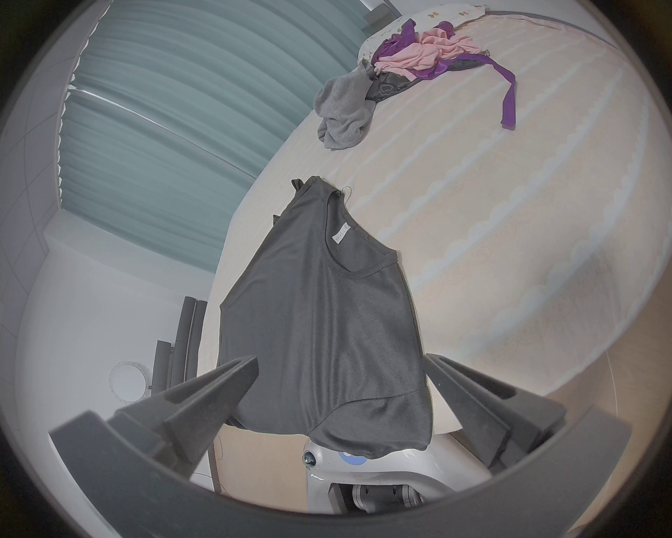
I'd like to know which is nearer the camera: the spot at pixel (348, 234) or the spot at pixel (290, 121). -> Comparing the spot at pixel (348, 234) and the spot at pixel (290, 121), the smaller distance from the camera belongs to the spot at pixel (348, 234).
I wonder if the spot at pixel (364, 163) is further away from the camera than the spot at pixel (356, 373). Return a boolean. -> true
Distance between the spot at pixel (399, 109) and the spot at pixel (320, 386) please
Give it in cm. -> Going straight from the spot at pixel (399, 109) to the spot at pixel (320, 386) covers 50 cm.
